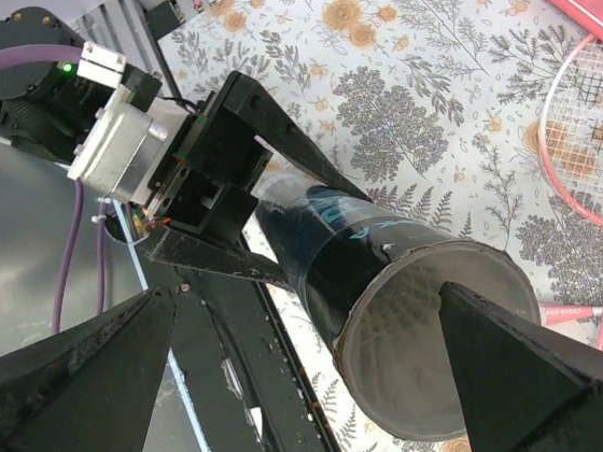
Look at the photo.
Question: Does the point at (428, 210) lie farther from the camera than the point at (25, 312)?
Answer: no

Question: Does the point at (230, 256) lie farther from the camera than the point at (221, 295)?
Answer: no

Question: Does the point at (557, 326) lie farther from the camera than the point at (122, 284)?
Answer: no

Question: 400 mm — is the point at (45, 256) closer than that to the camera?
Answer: no

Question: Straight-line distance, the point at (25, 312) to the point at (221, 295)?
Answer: 280 mm

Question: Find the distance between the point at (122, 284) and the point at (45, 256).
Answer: 129 mm

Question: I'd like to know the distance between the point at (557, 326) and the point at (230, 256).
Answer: 330 mm

